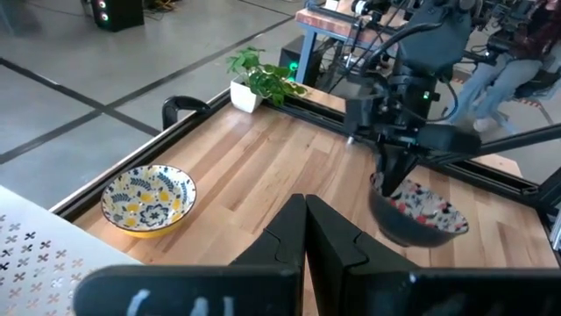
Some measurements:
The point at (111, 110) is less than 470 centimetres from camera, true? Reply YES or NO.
YES
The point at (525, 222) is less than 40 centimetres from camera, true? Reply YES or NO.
NO
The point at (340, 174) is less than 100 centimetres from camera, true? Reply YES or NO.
YES
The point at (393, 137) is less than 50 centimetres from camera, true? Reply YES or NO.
YES
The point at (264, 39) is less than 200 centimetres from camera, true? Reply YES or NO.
NO
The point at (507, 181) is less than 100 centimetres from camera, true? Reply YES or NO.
YES
